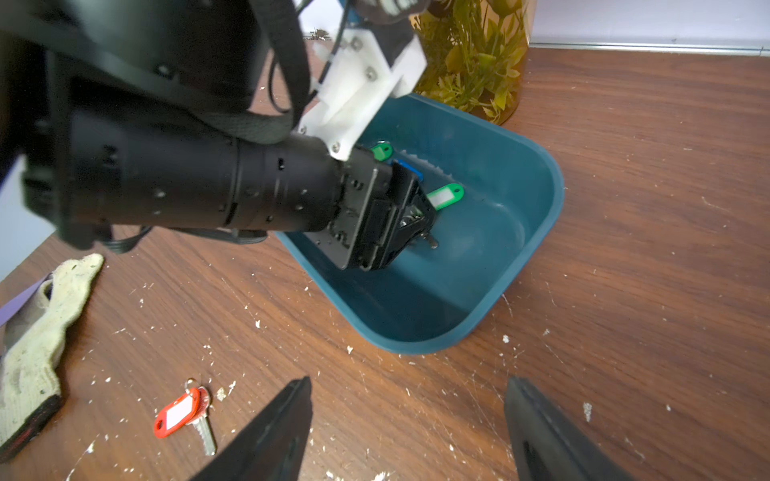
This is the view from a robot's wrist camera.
> From the fingertips, how far forward (along the gripper axis) is the red-tagged key at column 180, row 411? Use meters. Answer in a sentence.
Moving straight along its axis, the tool tip reaches the level of the red-tagged key at column 180, row 411 after 0.081 m.
> In the wrist-mounted camera's picture, how far above or below the tool's aim does the red-tagged key at column 180, row 411 appear? Use meters. Answer in a sentence.
To line the gripper up with the red-tagged key at column 180, row 411 in its own frame, it must move 0.137 m down.
> Sideways adjustment for the red-tagged key at column 180, row 411? Use meters. Answer in a sentence.
Centering the tool tip on the red-tagged key at column 180, row 411 calls for a sideways translation of 0.184 m to the left.
